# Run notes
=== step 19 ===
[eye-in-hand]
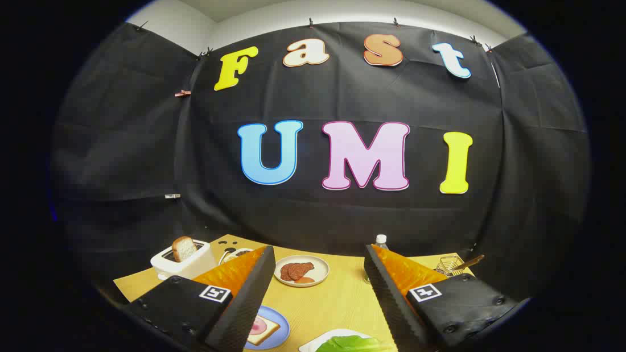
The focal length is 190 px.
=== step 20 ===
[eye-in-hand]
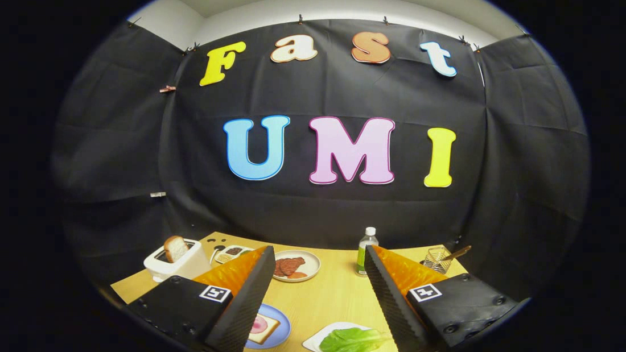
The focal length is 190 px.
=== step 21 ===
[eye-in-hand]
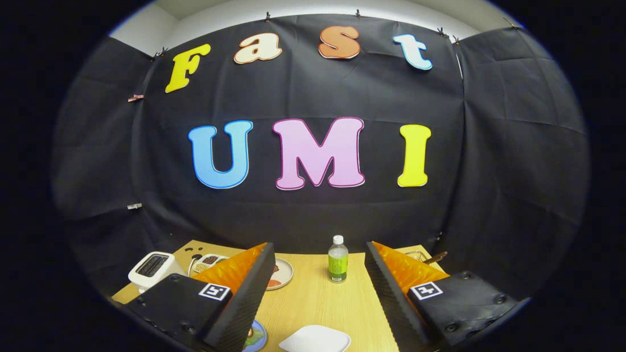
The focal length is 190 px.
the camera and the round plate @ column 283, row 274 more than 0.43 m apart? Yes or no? yes
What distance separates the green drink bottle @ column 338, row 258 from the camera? 0.493 m
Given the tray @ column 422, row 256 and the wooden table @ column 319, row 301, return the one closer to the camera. the wooden table
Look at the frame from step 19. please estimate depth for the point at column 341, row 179 0.759 m
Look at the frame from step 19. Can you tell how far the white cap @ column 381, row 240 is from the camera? 0.480 m
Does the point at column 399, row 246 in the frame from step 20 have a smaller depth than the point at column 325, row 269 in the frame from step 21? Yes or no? no
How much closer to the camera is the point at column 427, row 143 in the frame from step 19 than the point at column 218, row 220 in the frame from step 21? 0.129 m
